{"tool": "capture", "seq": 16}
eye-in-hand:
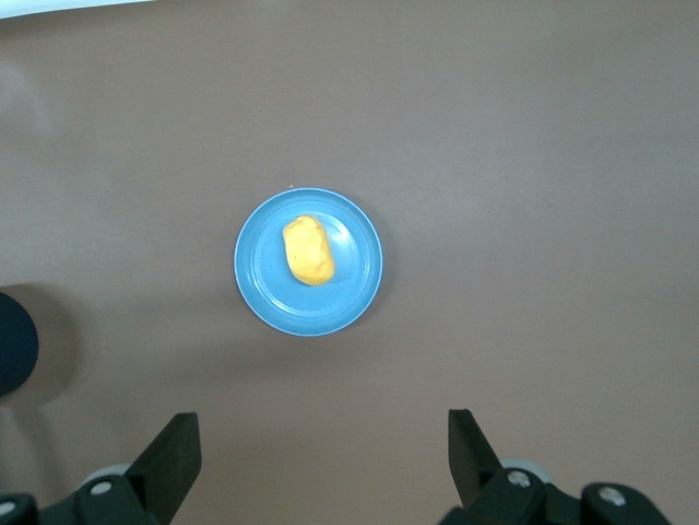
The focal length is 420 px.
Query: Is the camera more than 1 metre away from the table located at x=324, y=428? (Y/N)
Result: N
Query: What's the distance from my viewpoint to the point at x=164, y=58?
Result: 0.568 metres
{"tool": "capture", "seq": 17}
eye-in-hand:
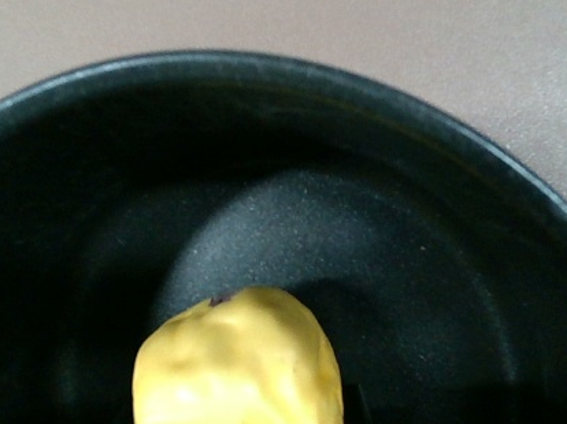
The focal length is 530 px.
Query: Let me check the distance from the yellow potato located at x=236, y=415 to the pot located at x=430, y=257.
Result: 0.076 metres
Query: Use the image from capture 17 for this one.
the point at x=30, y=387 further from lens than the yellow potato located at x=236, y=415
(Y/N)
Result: Y
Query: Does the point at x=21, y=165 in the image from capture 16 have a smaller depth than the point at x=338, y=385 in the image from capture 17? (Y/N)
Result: N
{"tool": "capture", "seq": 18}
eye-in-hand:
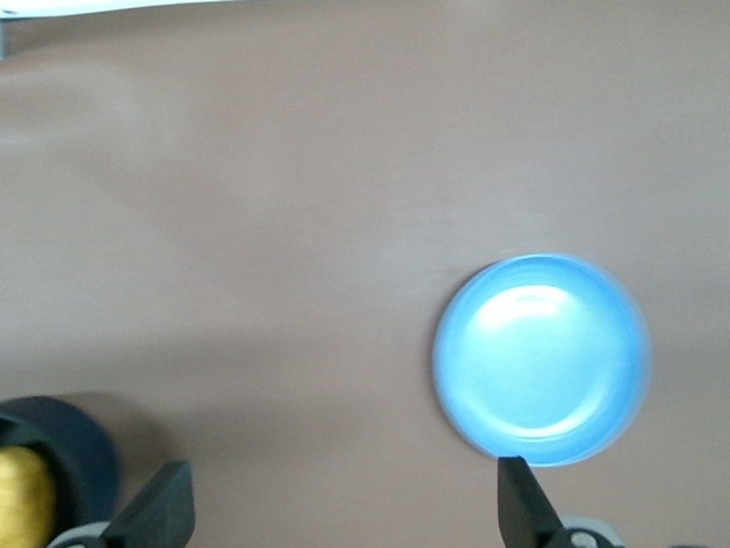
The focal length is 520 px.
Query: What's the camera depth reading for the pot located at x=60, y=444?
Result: 0.406 metres
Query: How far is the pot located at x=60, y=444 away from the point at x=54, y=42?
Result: 0.368 metres
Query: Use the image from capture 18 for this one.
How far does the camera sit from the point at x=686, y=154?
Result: 0.516 metres
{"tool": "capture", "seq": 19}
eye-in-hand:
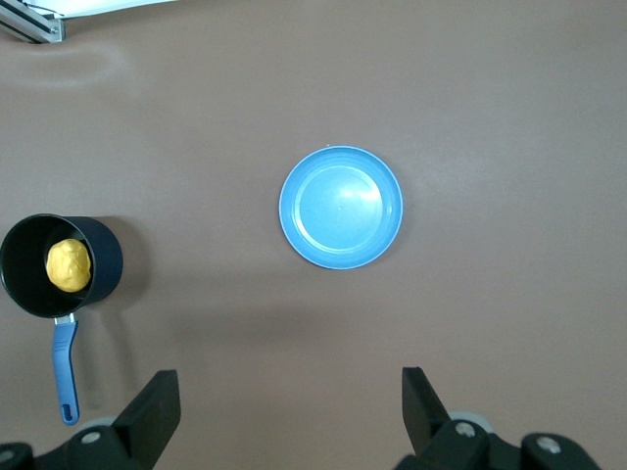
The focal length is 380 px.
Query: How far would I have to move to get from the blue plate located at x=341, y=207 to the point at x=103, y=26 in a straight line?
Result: 0.526 metres
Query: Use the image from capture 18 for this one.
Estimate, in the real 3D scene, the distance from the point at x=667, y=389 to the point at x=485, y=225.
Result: 0.246 metres
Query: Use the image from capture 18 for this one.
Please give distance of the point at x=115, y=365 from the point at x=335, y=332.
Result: 0.206 metres
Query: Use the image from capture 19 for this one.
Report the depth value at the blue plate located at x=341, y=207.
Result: 0.622 metres
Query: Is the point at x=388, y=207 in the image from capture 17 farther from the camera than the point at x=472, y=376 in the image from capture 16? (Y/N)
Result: N
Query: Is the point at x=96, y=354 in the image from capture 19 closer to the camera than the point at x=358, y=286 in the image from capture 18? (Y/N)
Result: N
